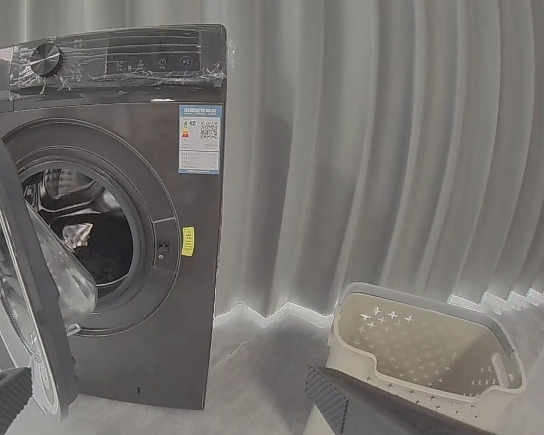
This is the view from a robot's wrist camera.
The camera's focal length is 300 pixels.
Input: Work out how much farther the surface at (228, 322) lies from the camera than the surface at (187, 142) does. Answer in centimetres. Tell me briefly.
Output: Relative to the surface at (187, 142), the surface at (228, 322) is further back by 59.4cm.
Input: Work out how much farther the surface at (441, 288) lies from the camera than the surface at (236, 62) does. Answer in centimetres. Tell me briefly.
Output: Relative to the surface at (236, 62), the surface at (441, 288) is further back by 43.3cm.
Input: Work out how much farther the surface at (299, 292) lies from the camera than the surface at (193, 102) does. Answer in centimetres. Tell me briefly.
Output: Relative to the surface at (193, 102), the surface at (299, 292) is further back by 70.9cm.
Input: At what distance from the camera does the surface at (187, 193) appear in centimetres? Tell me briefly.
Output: The camera is separated from the surface at (187, 193) by 47.5cm.
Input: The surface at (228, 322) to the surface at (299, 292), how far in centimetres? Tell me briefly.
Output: The real-world distance between the surface at (228, 322) and the surface at (299, 292) is approximately 28.9cm.
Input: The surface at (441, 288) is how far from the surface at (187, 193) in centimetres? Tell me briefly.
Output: The distance of the surface at (187, 193) from the surface at (441, 288) is about 120.7cm.
